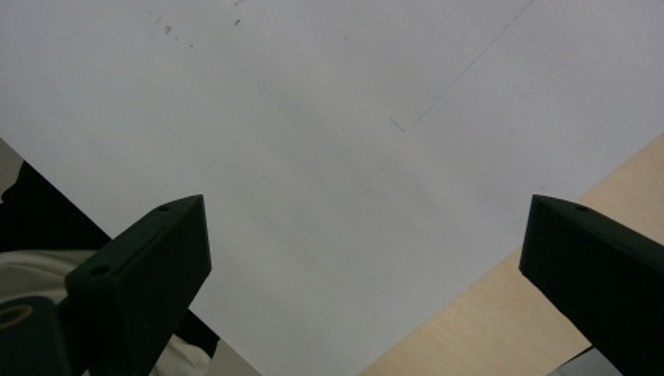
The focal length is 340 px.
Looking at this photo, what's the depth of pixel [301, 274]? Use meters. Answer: approximately 0.342 m
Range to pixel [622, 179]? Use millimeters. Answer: approximately 295 mm
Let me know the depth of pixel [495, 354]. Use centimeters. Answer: approximately 36.0 cm
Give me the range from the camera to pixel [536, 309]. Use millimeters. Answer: approximately 344 mm
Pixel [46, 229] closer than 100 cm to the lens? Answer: yes
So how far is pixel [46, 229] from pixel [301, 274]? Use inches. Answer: approximately 21.3 in
